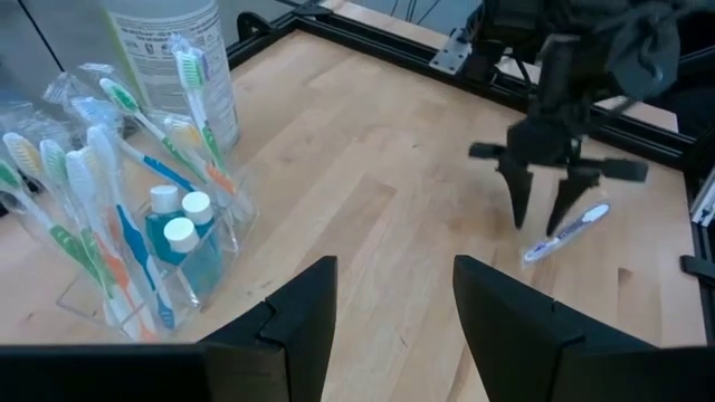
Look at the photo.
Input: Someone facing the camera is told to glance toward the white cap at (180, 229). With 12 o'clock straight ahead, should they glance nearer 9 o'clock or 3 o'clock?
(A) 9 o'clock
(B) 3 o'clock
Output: (B)
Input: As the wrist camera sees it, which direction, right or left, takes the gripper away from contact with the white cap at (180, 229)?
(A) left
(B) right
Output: (B)
